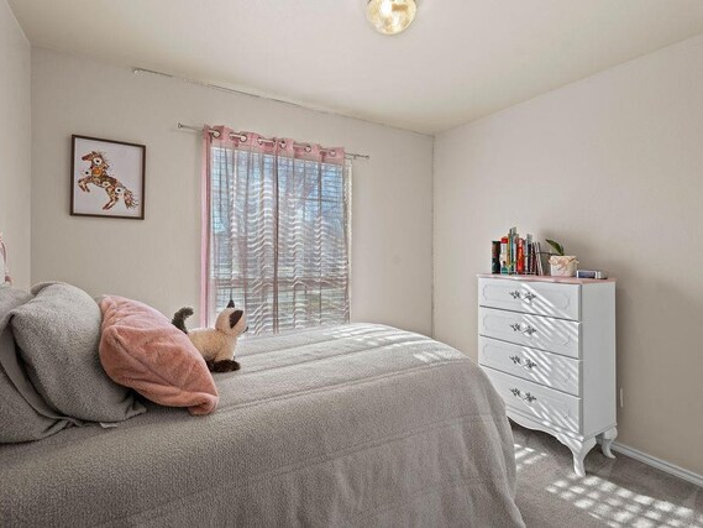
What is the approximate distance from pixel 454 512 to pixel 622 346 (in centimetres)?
178

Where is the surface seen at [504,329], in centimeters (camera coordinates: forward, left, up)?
(265, -110, -47)

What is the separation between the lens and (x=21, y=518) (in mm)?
806

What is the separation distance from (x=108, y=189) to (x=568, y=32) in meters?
2.99

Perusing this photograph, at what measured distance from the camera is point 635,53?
2.33 metres

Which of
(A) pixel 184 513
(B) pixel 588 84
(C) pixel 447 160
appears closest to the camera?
(A) pixel 184 513

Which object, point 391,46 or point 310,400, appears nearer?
point 310,400

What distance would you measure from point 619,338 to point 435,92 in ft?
7.23

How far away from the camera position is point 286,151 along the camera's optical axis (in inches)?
119

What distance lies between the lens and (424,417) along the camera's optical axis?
1515 mm

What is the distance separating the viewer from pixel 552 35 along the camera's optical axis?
6.96 feet

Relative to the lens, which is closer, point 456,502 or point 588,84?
point 456,502

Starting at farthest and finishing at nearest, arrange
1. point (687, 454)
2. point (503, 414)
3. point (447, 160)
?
point (447, 160) → point (687, 454) → point (503, 414)

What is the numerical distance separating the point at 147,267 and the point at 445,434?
2.21 meters

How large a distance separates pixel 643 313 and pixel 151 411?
280cm

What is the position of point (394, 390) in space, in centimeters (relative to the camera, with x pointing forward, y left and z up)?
(150, -18, -51)

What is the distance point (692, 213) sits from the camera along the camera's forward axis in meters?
2.16

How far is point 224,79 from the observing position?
2695 millimetres

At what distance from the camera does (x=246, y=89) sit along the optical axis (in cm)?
285

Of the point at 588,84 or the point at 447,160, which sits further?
the point at 447,160

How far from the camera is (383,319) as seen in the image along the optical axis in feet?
11.8

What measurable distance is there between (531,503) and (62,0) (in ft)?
11.6

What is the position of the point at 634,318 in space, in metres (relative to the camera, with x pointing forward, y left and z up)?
(2.43, -1.87, -0.36)
